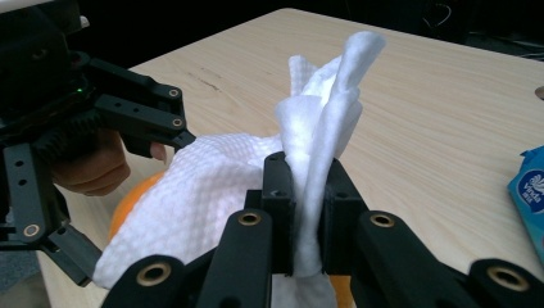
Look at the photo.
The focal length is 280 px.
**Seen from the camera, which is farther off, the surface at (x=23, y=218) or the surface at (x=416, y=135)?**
the surface at (x=416, y=135)

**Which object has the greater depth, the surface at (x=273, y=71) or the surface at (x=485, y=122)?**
the surface at (x=273, y=71)

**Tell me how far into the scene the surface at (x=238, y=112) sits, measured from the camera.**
around 36.7 cm

